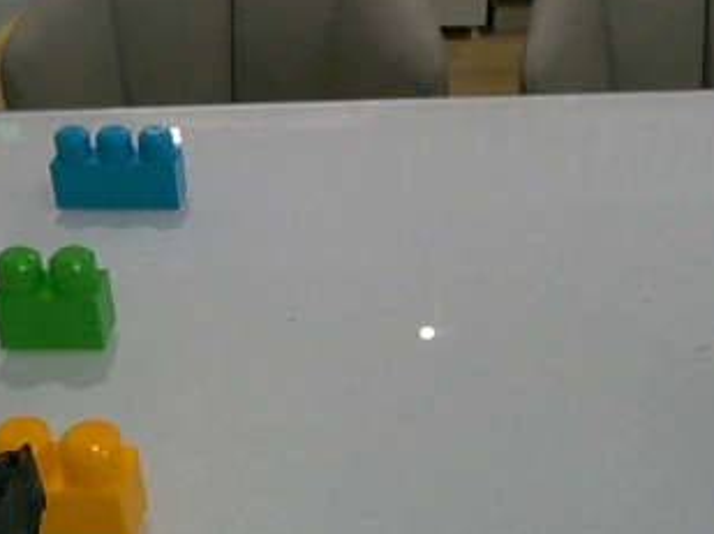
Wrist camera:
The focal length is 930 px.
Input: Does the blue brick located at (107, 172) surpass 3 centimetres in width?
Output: Yes
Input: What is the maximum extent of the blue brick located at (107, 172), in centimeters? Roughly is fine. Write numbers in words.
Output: Ten centimetres
